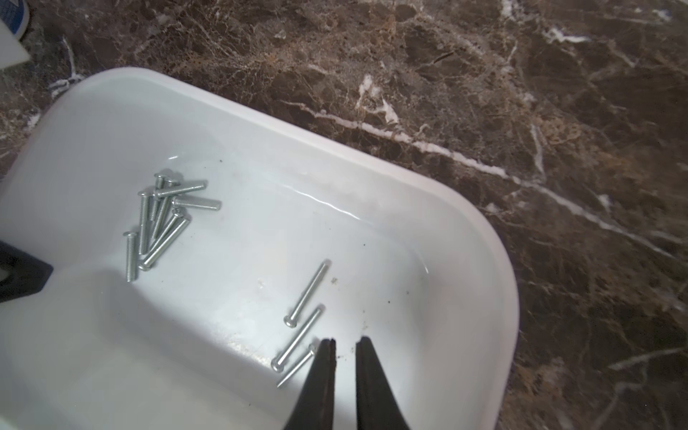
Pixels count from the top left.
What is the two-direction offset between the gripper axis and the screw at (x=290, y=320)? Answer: left: 1.4 in, down: 1.6 in
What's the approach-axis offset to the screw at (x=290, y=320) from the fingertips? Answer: about 2.0 in
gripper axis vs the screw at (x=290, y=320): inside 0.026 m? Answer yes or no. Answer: no
